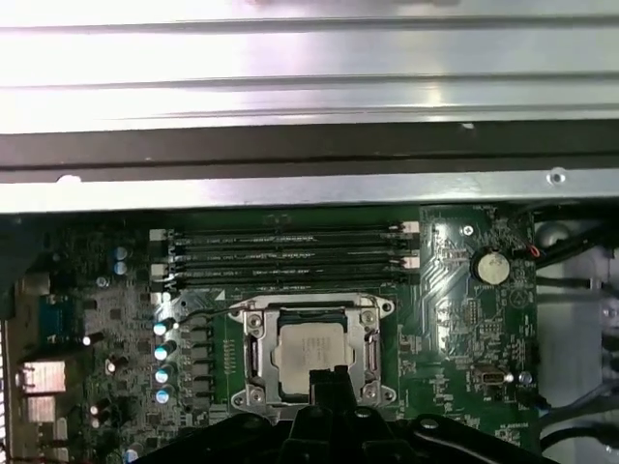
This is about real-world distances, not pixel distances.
pixel 478,249–pixel 305,362 distance ... 129 mm.
depth of the green motherboard at 445,291 ... 240 mm.
the cpu at 308,351 distance to camera ... 231 mm.
sensor-to-pixel 130,339 distance ... 237 mm.
pixel 497,140/pixel 616,290 closer to camera ... Pixel 497,140.
